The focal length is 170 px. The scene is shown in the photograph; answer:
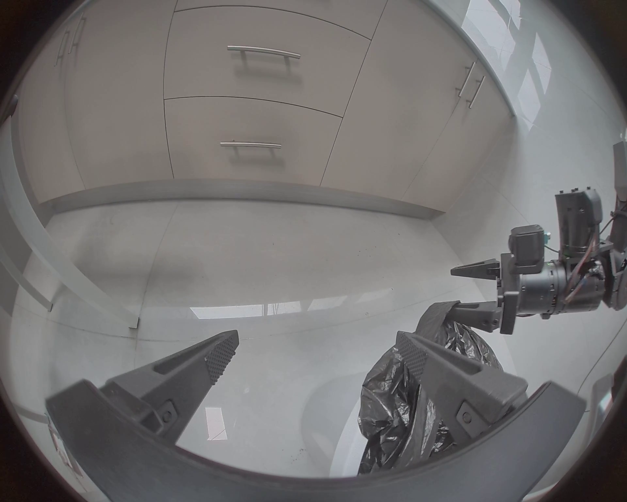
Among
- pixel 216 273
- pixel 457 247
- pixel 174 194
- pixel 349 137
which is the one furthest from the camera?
pixel 457 247

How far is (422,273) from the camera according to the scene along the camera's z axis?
582 mm

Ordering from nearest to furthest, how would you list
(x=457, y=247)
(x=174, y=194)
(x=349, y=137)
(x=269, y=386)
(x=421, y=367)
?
1. (x=421, y=367)
2. (x=269, y=386)
3. (x=349, y=137)
4. (x=174, y=194)
5. (x=457, y=247)

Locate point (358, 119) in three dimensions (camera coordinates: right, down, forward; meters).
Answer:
(0.123, -0.363, 0.383)

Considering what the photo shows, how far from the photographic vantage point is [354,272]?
1.602 feet

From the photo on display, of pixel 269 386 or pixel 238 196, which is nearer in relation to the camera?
pixel 269 386

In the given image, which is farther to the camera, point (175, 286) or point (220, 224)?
point (220, 224)

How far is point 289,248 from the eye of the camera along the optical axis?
1.581 feet

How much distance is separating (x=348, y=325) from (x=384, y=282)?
0.642 ft

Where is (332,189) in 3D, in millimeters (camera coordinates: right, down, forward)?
(69, -236, 617)

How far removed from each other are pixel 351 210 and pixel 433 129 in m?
0.455

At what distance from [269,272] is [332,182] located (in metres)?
0.355

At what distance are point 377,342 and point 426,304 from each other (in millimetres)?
257

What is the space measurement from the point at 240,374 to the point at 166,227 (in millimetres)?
447

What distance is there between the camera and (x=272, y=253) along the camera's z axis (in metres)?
0.454

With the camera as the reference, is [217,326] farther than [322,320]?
No

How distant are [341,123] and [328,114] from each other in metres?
0.046

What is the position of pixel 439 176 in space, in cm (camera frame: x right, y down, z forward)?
(55.1, -32.9, 59.5)

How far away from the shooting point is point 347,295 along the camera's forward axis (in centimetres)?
43.4

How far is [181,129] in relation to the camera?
0.948 feet

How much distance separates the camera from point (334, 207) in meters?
0.690

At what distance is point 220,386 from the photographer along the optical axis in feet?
0.756

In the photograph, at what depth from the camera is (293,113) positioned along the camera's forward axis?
1.126 ft
